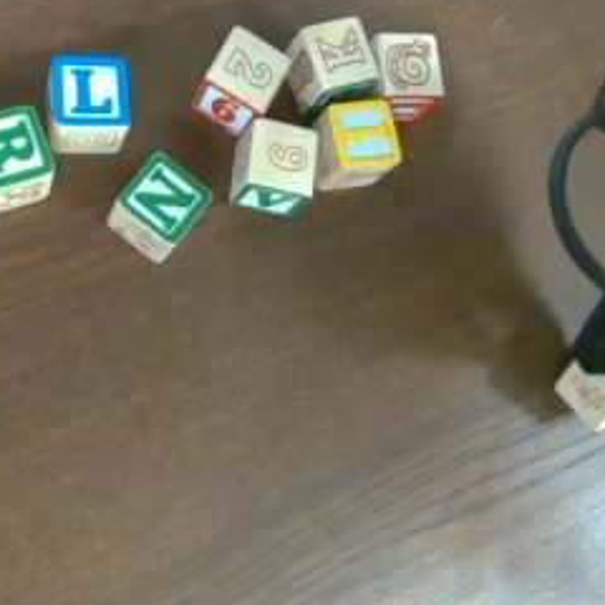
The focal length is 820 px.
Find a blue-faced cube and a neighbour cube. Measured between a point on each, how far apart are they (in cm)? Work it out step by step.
Blue-faced cube: pixel (92, 89), depth ≈ 33.3 cm
Neighbour cube: pixel (165, 200), depth ≈ 33.3 cm
Gap across the image ≈ 5.4 cm
Depth gap = 33.3 - 33.3 = 0.0 cm
Total distance = sqrt(gap across the image^2 + depth gap^2) = sqrt(5.4^2 + 0.0^2) = 5.4 cm
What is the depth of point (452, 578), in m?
0.372
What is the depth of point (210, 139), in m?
0.377
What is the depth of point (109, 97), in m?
0.334
